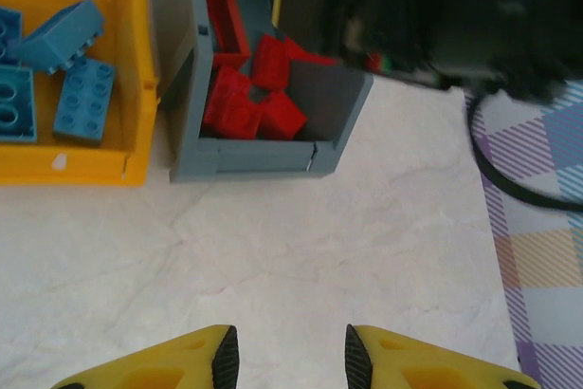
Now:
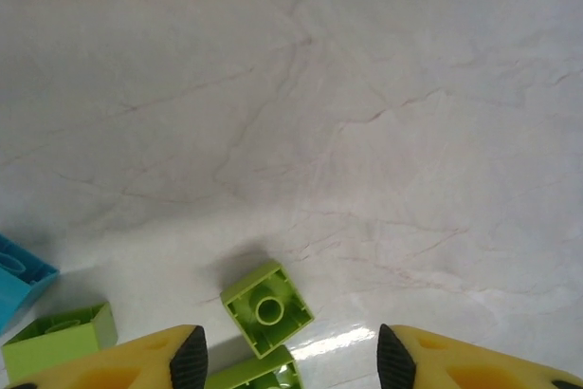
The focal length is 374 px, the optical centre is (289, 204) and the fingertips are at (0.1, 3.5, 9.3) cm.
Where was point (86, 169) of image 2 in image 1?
[10, 331]
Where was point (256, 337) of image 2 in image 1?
out of view
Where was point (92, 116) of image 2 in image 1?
[22, 294]
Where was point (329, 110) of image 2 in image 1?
[190, 287]
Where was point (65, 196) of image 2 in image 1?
out of view
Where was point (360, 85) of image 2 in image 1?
[212, 270]
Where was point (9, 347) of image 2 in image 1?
out of view
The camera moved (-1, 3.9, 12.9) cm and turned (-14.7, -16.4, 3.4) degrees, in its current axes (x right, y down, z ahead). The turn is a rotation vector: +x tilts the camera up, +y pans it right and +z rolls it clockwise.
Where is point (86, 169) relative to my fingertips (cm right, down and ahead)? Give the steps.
Match in image 1: (10, 331)
Lens distortion: small
Corrected for the turn = (10, 331) rotated by (14.7, 16.4, -3.4) degrees = (163, 230)
Disparity in x = 163 - 86 = 77 px
Pixels from centre = 163 - 289 = -126 px
Depth = (focal length * move right - pixels from centre * move ahead) / disparity = (374 * (-1) - (-126) * 12.9) / 77 = (-374 - (-1625.4)) / 77 = 1251.4 / 77 = 16.3 cm
Right of the camera = (x - centre x) * depth / focal length = (86 - 289) * 16.3 / 374 = -8.8 cm
Down from the camera = (y - centre y) * depth / focal length = (169 - 204) * 16.3 / 374 = -1.5 cm
From the fingertips = (right, down, depth) - fingertips = (-8.8, -1.5, 16.3) - (0.1, 3.5, 9.3) = (-8.9, -5.0, 7.0) cm
Between the fingers? no
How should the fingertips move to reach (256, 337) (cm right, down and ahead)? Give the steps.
Match in image 1: out of view, so can't triangulate
Estimated depth ≈ 17.7 cm
Right of the camera = (x - centre x) * depth / focal length = (256 - 289) * 17.7 / 374 = -1.6 cm
Down from the camera = (y - centre y) * depth / focal length = (337 - 204) * 17.7 / 374 = 6.3 cm
From the fingertips = (right, down, depth) - fingertips = (-1.6, 6.3, 17.7) - (0.1, 3.5, 9.3) = (-1.7, 2.8, 8.4) cm
Between the fingers? no
